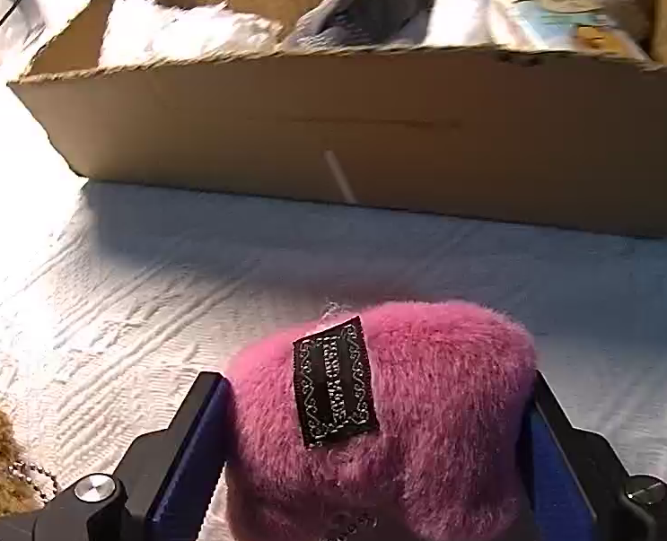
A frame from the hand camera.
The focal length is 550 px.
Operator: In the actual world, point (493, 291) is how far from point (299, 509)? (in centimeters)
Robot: 8.6 cm.
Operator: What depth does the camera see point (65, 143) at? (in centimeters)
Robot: 22.1 cm.
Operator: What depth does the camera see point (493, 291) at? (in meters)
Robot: 0.157 m.
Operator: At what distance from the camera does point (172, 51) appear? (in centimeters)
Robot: 17.6 cm.
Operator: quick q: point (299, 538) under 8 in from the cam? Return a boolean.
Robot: True
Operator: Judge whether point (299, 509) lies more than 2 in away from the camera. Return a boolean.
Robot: True
